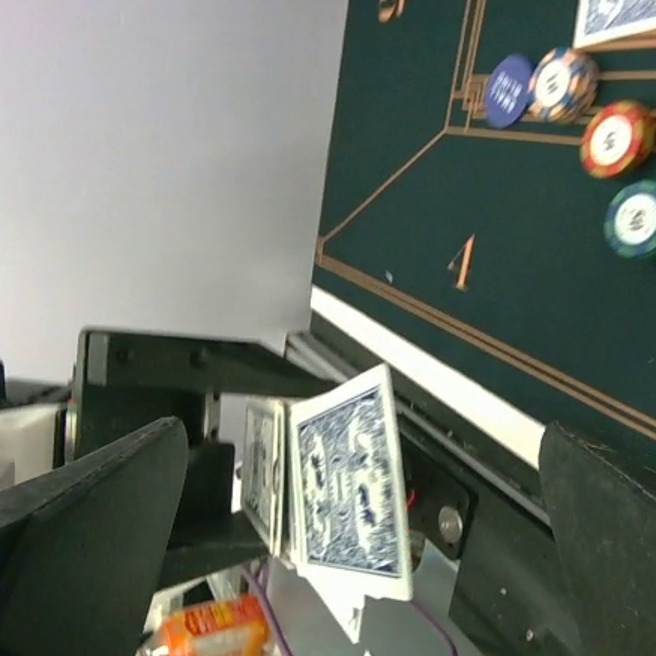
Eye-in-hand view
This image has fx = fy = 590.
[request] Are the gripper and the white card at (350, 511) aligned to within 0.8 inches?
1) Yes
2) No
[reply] 2)
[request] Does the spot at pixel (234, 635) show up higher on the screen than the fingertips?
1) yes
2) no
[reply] 2)
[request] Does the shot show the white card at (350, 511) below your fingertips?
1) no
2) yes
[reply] 2)
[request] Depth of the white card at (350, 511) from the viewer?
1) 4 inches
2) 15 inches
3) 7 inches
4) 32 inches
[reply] 3)
